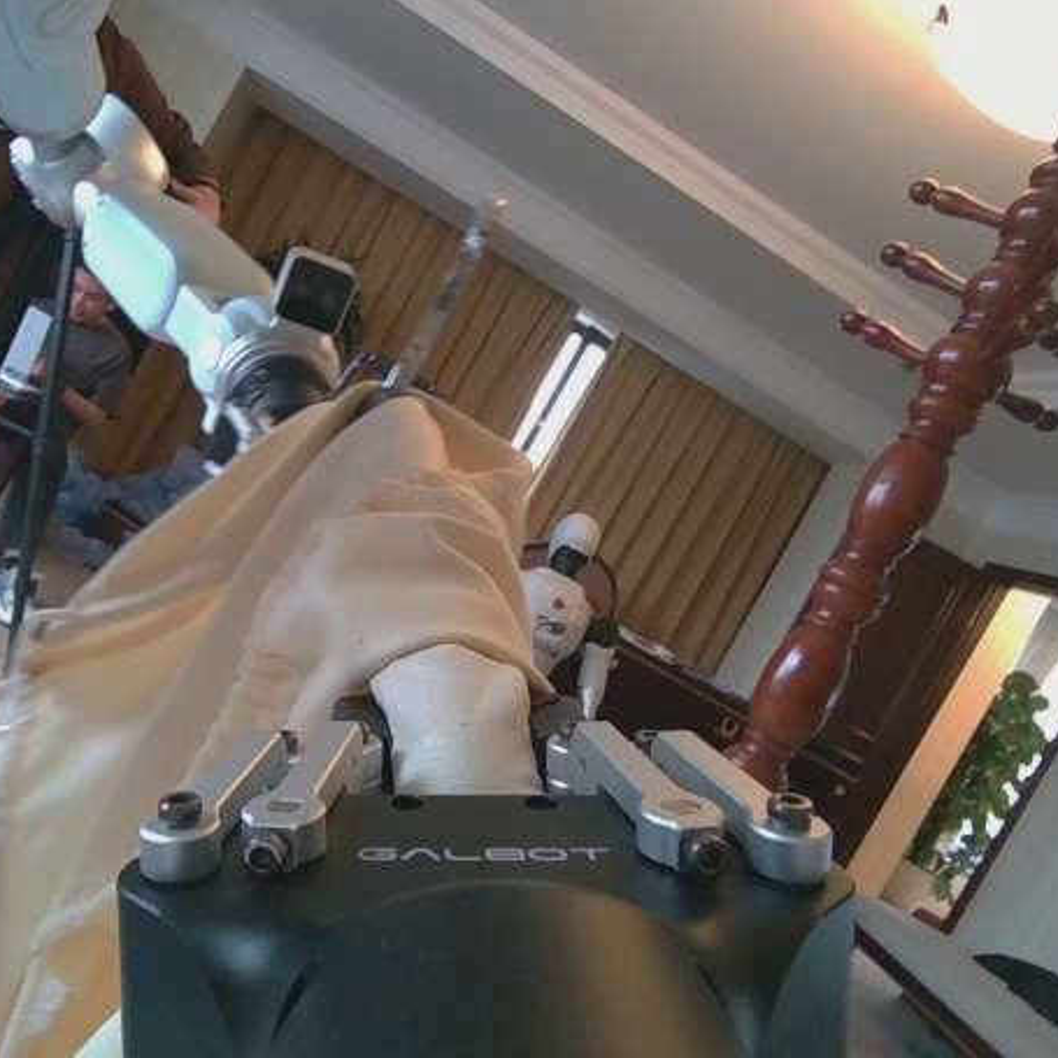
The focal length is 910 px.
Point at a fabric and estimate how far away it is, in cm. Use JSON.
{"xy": [694, 489], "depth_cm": 548.6}
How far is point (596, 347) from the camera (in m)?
5.397
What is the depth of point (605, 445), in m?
5.406
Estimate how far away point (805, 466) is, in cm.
556.9
